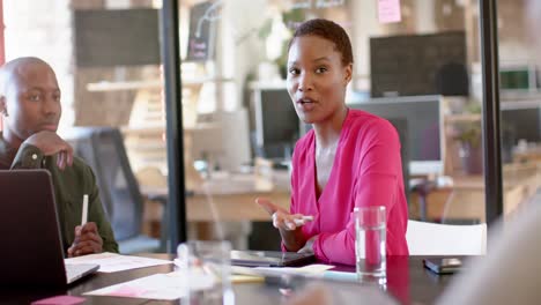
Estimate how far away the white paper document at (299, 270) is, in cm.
185.3
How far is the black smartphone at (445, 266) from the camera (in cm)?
176.7
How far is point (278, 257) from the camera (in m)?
1.967
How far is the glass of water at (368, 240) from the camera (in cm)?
169.8
